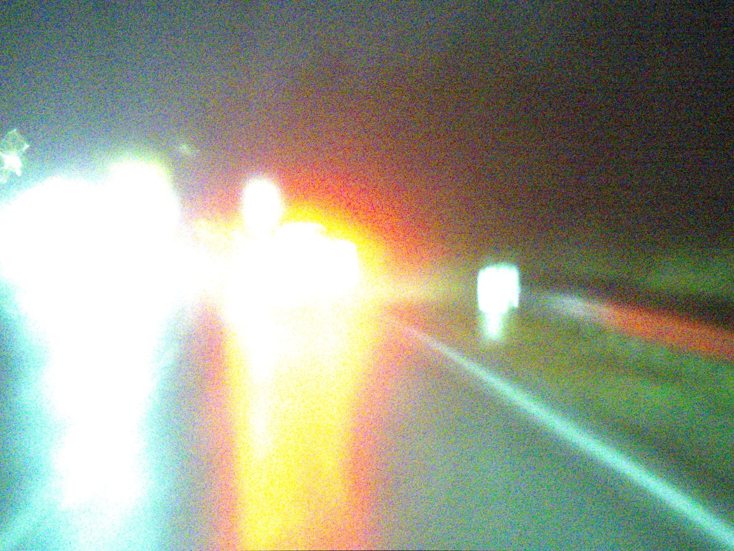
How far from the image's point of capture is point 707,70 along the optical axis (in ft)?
105

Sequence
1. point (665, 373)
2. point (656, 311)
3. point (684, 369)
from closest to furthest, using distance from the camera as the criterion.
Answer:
point (665, 373) → point (684, 369) → point (656, 311)

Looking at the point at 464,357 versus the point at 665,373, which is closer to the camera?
the point at 665,373

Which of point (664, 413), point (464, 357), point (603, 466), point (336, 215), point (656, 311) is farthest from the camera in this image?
point (336, 215)

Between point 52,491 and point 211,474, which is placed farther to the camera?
point 211,474

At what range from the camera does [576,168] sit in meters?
41.7

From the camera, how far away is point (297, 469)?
33.5 feet

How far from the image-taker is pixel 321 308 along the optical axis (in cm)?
2830

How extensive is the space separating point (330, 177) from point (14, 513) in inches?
2751

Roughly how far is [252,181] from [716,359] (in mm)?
59609

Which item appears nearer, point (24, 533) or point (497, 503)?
point (24, 533)

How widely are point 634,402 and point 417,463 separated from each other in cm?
504

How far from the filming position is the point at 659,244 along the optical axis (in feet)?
118

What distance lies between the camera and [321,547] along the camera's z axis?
7.96 metres

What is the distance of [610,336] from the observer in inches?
897

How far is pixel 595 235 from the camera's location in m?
40.1

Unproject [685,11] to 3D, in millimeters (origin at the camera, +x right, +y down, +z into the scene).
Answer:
(6101, -5009, 30092)

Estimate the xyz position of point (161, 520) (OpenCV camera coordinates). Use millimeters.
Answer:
(-1127, 1329, 8605)

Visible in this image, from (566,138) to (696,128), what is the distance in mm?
12825

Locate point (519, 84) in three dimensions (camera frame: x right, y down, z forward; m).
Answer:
(4.65, -5.76, 47.83)

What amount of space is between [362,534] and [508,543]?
76 centimetres

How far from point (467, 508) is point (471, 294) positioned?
14588 mm

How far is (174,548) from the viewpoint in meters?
7.94
